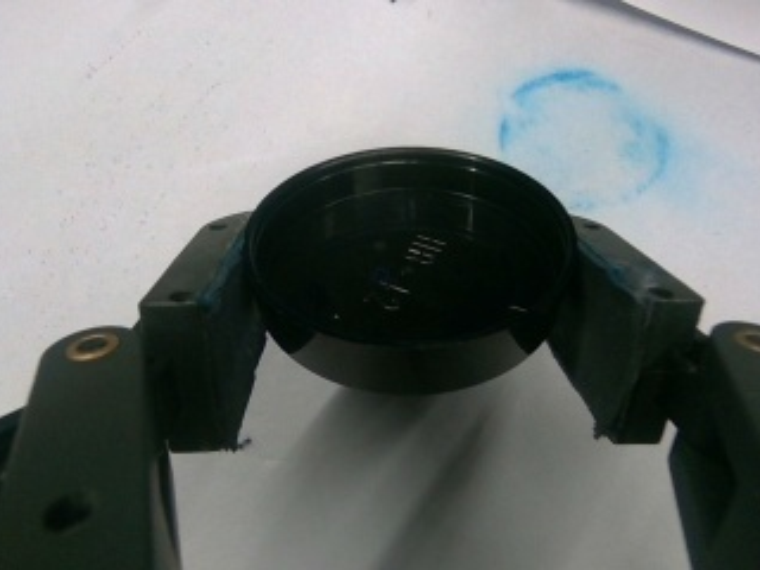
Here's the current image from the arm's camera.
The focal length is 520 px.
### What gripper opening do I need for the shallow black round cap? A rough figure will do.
~0.05 metres

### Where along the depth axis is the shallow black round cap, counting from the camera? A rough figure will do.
~0.10 metres

